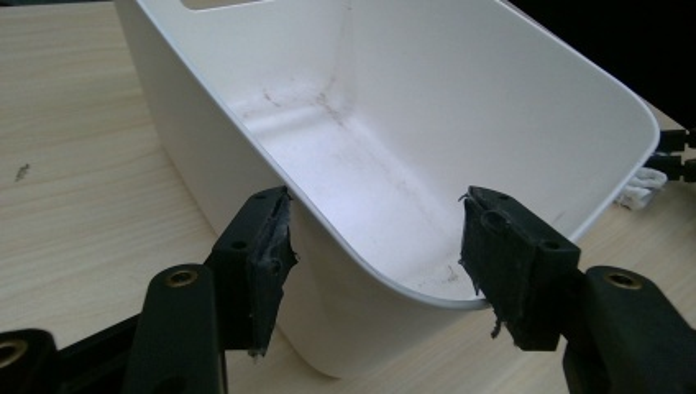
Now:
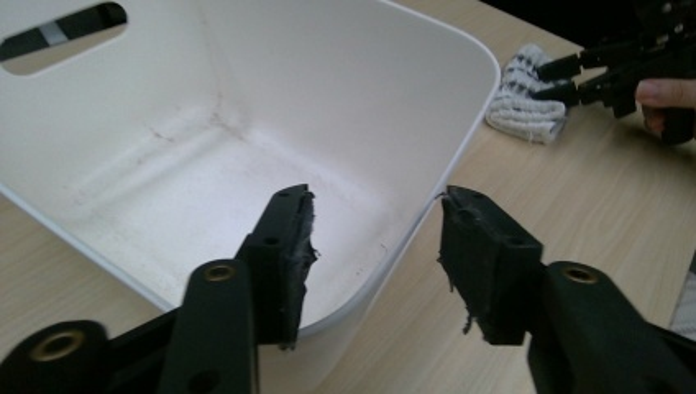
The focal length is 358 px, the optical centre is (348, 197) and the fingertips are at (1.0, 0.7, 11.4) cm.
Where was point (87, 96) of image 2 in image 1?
[230, 46]
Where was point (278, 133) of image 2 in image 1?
[376, 128]
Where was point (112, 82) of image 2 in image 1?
[251, 41]
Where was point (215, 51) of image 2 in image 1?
[344, 39]
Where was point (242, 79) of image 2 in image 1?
[359, 71]
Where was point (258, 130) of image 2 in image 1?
[358, 120]
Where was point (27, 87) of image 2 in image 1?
[188, 20]
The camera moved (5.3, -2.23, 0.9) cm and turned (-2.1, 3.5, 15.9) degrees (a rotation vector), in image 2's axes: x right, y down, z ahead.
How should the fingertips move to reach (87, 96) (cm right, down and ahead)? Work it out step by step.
In image 1: (230, 46)
Lens distortion: small
Without the rotation = (230, 46) rotated by (2.1, -3.5, -15.9) degrees = (163, 69)
Shift in x = 163 - 87 = 76 px
Pixels from centre = 163 - 348 = -185 px
Depth = (focal length × move right - pixels from centre × move ahead) / shift = (358 × 5.3 - (-185) × 0.9) / 76 = (1897.4 - (-166.5)) / 76 = 2063.9 / 76 = 27.2 cm
Right of the camera ≈ -20.0 cm
Down from the camera ≈ -7.8 cm
Offset = (right, down, depth) - fingertips = (-20.0, -7.8, 27.2) - (1.0, 0.7, 11.4) = (-21.0, -8.5, 15.8) cm
Between the fingers? no
